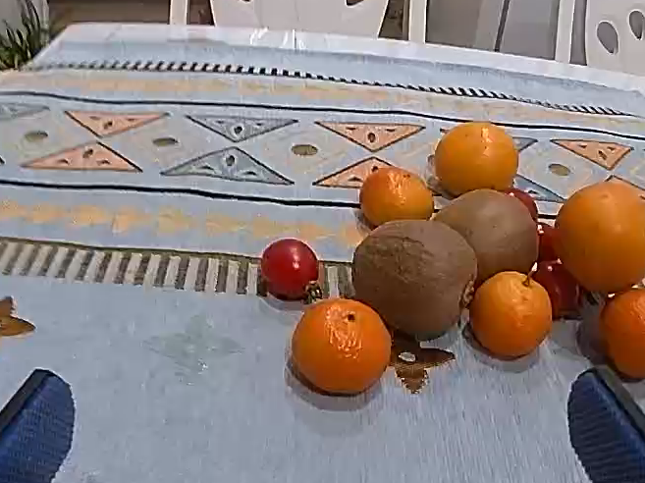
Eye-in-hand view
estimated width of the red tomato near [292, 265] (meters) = 0.03
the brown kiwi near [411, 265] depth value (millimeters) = 272
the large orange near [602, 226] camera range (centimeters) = 27
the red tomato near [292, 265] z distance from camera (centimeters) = 30
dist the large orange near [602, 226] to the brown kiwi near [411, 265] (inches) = 4
